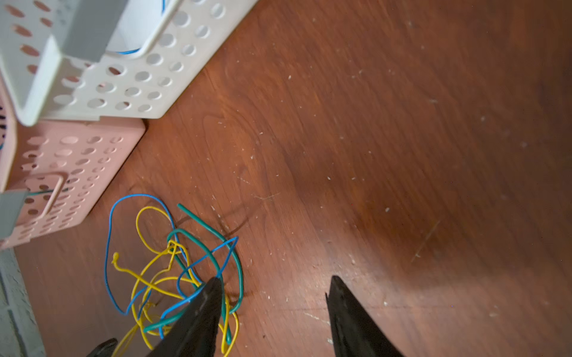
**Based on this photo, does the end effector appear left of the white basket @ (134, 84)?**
no

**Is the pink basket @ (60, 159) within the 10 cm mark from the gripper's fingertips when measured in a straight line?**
no

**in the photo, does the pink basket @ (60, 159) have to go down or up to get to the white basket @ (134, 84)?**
up

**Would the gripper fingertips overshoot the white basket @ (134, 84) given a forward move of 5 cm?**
no

